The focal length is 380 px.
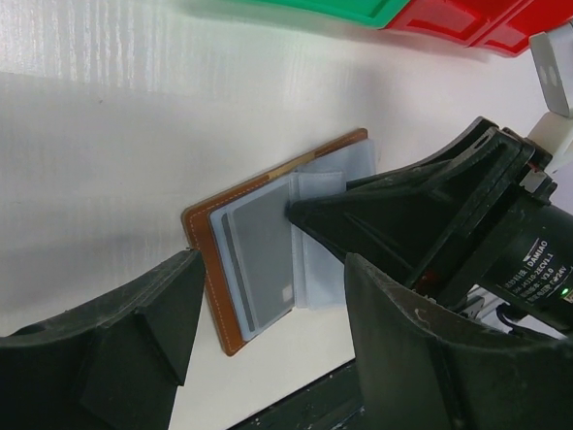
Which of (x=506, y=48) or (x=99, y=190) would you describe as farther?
(x=506, y=48)

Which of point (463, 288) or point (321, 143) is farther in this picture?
point (321, 143)

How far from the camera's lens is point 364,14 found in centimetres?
20.7

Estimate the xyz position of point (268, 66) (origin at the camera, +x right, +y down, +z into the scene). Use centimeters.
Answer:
(-1.0, -8.3, 21.1)

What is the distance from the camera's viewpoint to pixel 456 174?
18.0 cm

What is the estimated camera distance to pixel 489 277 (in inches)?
7.59

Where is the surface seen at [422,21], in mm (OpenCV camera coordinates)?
(87, -124, 243)

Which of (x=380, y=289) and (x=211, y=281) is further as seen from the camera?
(x=211, y=281)

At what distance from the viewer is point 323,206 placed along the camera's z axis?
221mm

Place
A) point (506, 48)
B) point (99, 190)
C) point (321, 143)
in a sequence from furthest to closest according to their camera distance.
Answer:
point (506, 48) → point (321, 143) → point (99, 190)

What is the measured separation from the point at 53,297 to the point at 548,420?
17.9cm

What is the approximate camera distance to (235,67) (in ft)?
0.65

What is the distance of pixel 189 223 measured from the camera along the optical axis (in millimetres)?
198

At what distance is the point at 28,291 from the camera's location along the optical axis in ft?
0.51

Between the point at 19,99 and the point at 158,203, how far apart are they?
0.230ft

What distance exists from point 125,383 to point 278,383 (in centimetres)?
23.3

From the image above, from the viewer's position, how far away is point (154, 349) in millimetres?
95

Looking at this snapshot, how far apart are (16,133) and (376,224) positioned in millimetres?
170

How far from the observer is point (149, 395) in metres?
0.09

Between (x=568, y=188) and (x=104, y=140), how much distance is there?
76.5 cm

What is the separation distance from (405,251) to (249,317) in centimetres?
10.1

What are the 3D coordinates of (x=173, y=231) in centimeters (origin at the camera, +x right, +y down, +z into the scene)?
(-5.8, 0.8, 19.5)

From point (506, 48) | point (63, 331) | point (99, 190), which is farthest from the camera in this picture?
point (506, 48)
